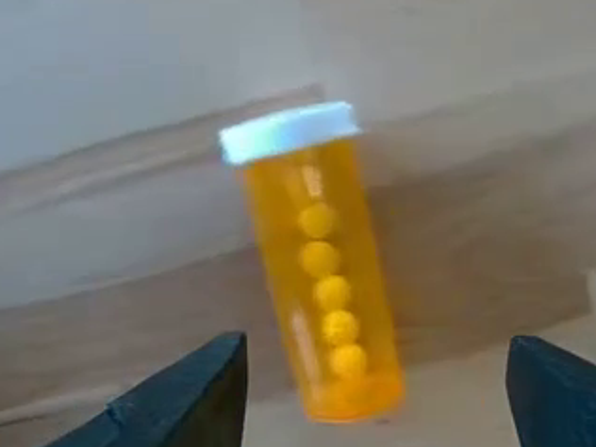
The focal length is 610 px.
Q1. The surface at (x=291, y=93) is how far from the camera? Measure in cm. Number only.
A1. 14.8

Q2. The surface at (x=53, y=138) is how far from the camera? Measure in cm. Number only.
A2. 15.6

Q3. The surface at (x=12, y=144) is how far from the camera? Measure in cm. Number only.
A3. 15.8

